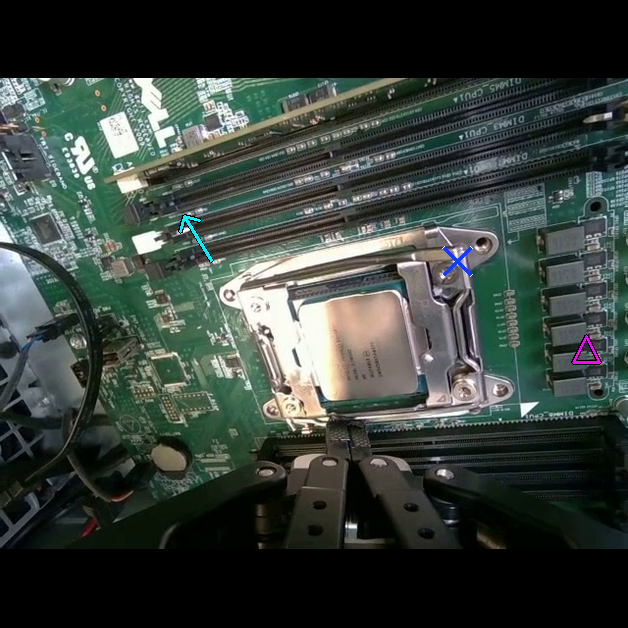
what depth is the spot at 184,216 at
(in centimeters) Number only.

14.3

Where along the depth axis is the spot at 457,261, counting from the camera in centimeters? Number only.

12.6

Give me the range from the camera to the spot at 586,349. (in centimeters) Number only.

13.0

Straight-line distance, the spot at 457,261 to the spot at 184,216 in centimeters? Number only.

9.8

